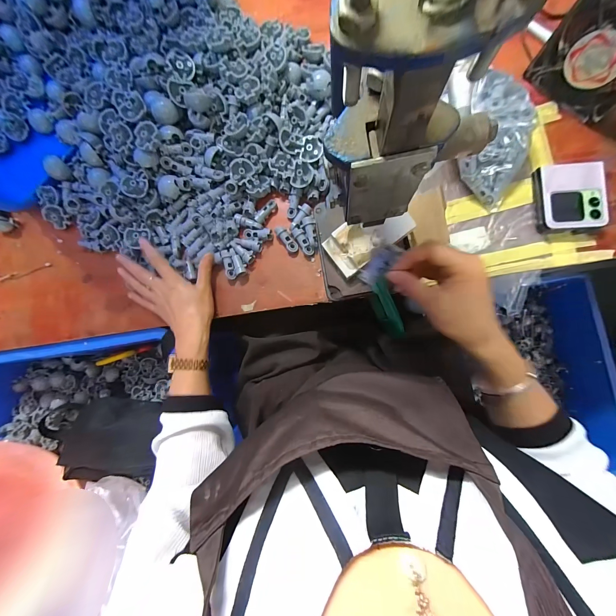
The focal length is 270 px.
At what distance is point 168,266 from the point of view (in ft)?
1.261

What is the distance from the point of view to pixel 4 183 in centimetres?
44.0

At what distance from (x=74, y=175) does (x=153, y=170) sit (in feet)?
0.520

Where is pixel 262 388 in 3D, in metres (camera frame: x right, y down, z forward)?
(-0.073, 0.130, 0.432)

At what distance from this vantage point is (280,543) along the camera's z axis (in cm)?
20.6

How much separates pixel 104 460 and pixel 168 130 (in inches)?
21.31

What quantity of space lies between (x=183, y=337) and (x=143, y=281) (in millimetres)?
106

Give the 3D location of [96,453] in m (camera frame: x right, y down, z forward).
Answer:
(-0.360, 0.247, 0.455)

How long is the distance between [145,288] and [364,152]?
1.204 feet

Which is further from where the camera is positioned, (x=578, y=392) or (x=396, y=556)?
(x=578, y=392)

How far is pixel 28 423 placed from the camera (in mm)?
572

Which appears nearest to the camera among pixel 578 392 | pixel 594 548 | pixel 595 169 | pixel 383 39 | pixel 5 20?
pixel 383 39

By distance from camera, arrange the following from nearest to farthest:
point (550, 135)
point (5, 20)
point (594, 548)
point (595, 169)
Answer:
point (594, 548)
point (595, 169)
point (550, 135)
point (5, 20)

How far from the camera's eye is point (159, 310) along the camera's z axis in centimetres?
39.4

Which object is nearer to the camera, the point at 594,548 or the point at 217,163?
the point at 594,548

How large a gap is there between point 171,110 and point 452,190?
0.430m

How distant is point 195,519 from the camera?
202 millimetres

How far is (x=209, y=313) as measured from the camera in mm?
378

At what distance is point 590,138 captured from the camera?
1.248ft

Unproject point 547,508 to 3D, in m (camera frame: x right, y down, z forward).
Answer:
(0.157, 0.131, 0.175)

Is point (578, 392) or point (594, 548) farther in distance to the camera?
point (578, 392)

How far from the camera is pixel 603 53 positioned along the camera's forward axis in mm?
322

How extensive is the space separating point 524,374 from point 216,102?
0.526m
